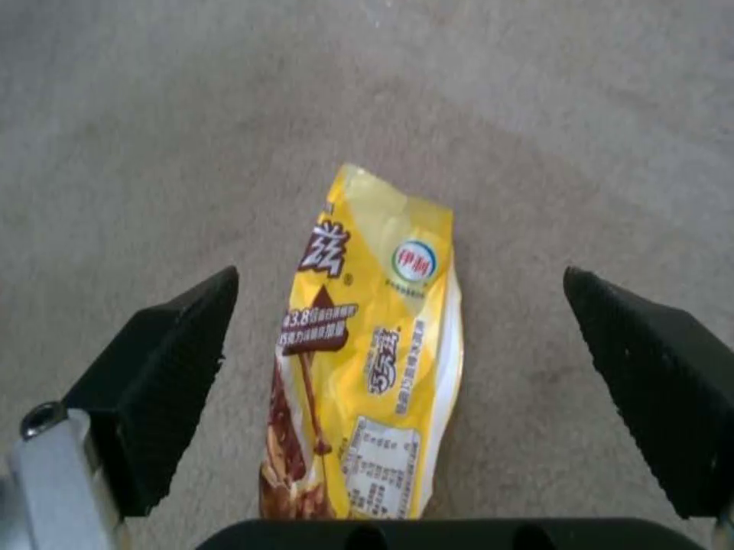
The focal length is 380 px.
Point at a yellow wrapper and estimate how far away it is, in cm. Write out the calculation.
Position in the image: (371, 346)
Edges: (279, 337), (462, 361)
Span in pixels = √((462 - 279)² + (361 - 337)²) = 185 px
Physical span ≈ 8.3 cm
Distance from the camera = focal length × physical span / span in pixels = 380 × 8.3 / 185 = 17.0 cm
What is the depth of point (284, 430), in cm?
16.1
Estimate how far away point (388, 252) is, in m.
0.176
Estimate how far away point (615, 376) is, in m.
0.097
